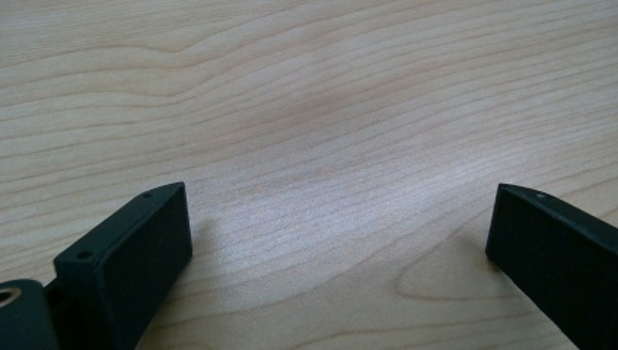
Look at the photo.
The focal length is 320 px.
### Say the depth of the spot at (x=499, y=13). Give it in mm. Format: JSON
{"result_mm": 147}

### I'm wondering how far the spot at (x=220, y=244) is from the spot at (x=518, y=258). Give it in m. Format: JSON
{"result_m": 0.081}

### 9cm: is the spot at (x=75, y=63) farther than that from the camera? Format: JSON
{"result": true}

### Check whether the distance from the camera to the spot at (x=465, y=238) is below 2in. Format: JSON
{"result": false}

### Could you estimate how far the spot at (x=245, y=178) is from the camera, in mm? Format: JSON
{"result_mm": 109}

